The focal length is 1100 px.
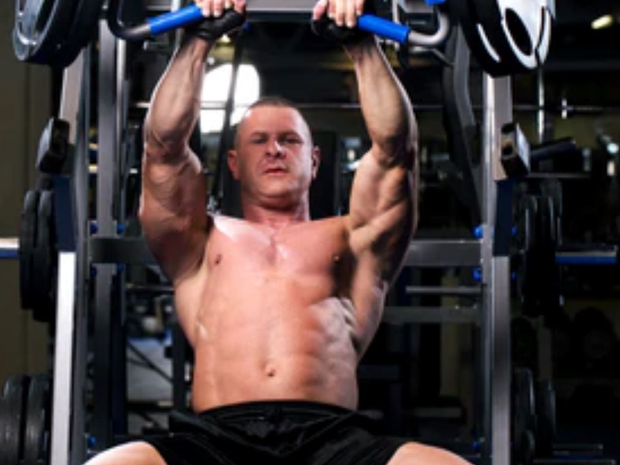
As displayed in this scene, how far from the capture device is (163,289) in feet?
10.7

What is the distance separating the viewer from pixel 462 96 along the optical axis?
8.98 ft

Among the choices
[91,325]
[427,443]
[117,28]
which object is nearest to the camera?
[117,28]

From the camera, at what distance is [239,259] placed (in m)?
2.25

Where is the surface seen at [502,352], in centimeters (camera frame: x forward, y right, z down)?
(234, 40, 25)

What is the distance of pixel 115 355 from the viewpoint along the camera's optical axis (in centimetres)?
274

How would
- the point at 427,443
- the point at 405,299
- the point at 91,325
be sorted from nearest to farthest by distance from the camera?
the point at 427,443 → the point at 405,299 → the point at 91,325

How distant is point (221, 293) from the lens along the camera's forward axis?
2221 millimetres

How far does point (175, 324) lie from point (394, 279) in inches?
56.4

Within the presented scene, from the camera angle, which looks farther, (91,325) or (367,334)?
(91,325)

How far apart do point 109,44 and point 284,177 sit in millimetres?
640

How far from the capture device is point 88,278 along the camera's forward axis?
247 cm

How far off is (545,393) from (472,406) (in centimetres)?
163

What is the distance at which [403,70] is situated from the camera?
8.74 feet

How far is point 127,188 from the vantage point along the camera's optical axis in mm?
3334

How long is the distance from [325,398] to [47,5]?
2.93 ft

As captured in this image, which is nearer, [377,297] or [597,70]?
[377,297]

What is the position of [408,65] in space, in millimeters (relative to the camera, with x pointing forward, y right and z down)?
(2423, 217, -368)

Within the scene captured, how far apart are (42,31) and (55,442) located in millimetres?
850

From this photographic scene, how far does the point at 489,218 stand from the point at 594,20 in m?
3.28

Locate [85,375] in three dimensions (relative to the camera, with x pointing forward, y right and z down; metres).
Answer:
(2.46, -0.50, 0.32)

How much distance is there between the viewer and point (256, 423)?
6.73 ft

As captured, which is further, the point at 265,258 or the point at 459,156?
the point at 459,156
